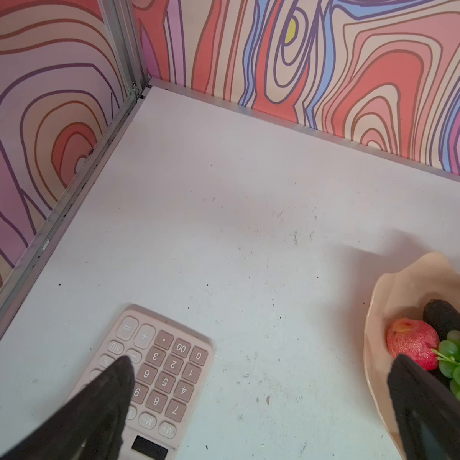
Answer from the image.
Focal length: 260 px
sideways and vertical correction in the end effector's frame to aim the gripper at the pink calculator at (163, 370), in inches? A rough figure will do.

left by 4 in; down by 7 in

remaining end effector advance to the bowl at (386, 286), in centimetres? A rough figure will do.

20 cm

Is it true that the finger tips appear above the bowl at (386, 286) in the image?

no

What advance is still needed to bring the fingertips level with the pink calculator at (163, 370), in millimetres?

126 mm

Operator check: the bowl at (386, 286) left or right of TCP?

right

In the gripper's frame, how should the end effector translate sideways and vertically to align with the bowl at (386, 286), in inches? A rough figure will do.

right by 7 in; down by 5 in

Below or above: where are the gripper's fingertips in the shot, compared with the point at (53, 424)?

above

